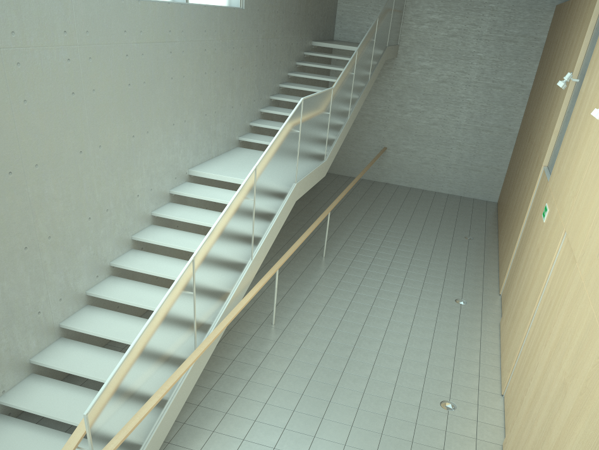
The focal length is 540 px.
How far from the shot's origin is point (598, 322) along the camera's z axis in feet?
11.5

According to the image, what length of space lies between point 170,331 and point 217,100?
189 inches

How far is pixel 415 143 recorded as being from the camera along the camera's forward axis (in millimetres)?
14493

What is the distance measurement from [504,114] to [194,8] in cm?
863

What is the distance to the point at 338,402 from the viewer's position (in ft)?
18.7

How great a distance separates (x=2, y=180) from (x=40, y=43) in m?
1.19

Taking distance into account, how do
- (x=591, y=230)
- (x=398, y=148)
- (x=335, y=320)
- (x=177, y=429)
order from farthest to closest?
(x=398, y=148) > (x=335, y=320) > (x=177, y=429) > (x=591, y=230)

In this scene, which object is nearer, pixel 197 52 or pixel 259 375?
pixel 259 375

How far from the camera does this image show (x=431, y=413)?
5.64 metres

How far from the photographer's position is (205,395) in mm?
5584

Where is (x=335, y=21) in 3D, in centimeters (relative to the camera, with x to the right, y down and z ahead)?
(85, -453, 1435)

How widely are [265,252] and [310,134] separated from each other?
1.98 m

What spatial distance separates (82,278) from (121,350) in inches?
39.7

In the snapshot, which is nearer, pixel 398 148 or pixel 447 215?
pixel 447 215

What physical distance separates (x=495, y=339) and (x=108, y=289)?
5.13 meters

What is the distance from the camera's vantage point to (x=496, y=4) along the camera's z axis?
1328cm

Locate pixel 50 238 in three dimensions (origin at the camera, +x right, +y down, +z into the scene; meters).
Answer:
(-2.38, 0.14, 5.34)

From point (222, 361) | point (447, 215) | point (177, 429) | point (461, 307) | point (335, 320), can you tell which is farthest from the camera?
point (447, 215)

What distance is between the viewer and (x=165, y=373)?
4.54 m

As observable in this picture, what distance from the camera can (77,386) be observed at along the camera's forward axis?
16.5 feet

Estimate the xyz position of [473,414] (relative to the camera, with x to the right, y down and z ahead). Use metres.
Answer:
(1.96, 2.06, 5.69)

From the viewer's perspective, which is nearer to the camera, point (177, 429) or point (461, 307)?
point (177, 429)

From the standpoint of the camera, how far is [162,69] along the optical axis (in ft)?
23.0
